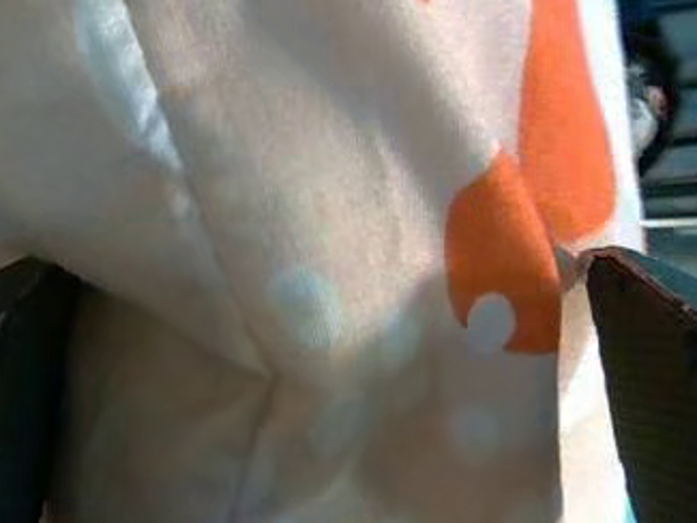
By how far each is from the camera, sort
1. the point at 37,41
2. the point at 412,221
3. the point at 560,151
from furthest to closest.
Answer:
the point at 560,151, the point at 412,221, the point at 37,41

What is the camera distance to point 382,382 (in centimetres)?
9.1

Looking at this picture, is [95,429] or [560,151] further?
[560,151]

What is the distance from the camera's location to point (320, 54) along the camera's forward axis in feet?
0.261

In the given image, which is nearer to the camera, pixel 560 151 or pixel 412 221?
pixel 412 221

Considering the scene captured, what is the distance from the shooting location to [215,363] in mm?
87

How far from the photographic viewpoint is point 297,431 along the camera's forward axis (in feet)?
0.287

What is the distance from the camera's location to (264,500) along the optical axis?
3.47 inches

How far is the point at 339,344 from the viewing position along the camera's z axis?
86 mm

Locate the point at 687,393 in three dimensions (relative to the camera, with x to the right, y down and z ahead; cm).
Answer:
(3.3, 1.3, 9.0)

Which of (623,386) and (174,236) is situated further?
(623,386)

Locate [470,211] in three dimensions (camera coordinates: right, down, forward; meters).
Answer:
(0.012, -0.005, 0.092)

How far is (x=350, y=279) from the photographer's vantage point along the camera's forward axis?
0.276 feet

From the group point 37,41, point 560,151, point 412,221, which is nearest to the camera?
point 37,41

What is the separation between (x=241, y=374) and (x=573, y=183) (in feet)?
0.180

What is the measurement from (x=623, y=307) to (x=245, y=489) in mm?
47

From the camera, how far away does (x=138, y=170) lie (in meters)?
0.075

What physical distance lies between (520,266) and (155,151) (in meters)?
0.042

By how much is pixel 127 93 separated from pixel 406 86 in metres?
0.027

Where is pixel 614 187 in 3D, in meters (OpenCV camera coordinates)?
(0.037, -0.010, 0.125)

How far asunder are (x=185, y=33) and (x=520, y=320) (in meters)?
0.048

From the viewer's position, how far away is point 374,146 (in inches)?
3.33
